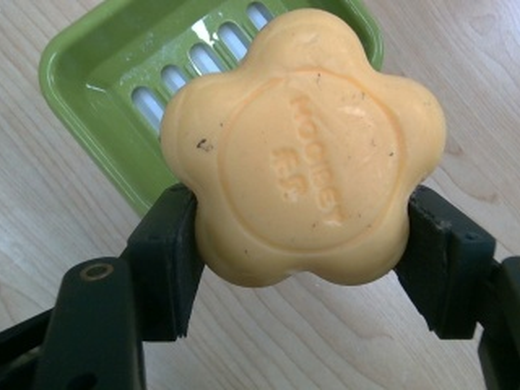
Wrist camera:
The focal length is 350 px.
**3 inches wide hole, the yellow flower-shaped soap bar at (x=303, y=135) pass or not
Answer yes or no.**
yes

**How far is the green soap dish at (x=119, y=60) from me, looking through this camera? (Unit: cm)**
Maybe 15.9 centimeters.

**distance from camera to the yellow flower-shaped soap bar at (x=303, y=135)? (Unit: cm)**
About 6.6 centimeters.

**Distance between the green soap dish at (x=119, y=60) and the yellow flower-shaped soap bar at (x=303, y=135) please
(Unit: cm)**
About 12.9 centimeters apart.

